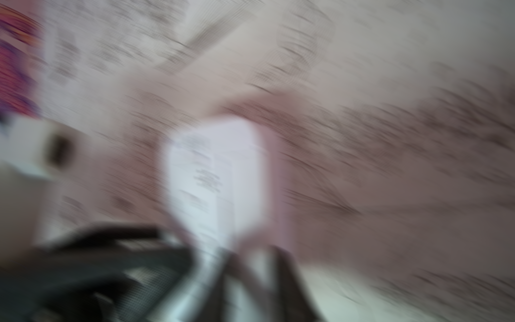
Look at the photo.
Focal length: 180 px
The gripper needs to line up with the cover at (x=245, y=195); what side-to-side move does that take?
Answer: 0.2 inches to the left
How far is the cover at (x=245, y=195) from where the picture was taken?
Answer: Approximately 3.7 inches
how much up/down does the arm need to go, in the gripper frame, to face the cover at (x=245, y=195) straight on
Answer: 1.2 inches up
